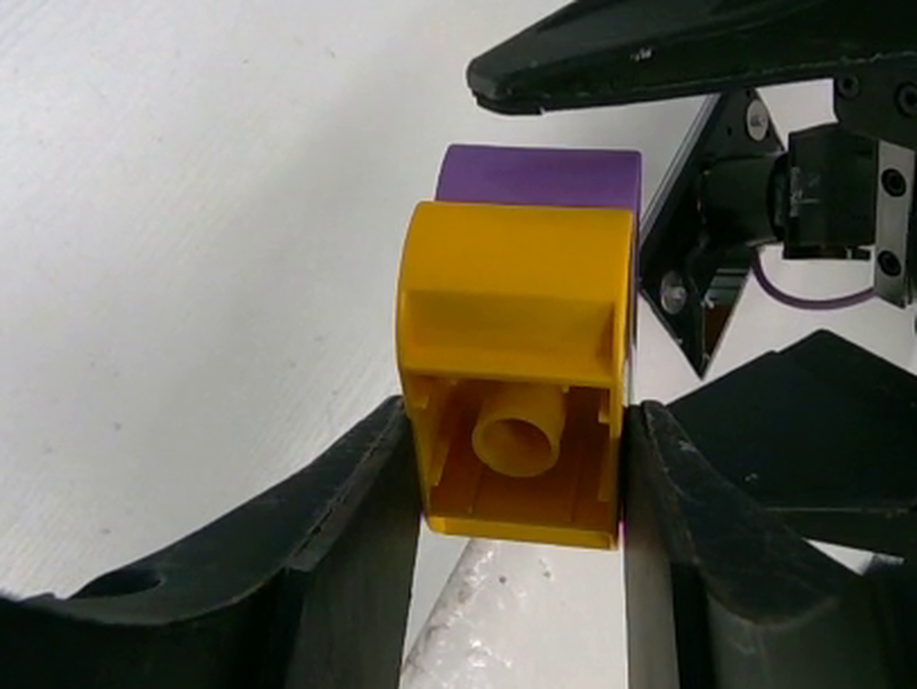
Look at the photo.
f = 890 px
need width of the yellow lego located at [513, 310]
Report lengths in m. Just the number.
0.031
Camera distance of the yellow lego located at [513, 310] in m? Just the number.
0.121
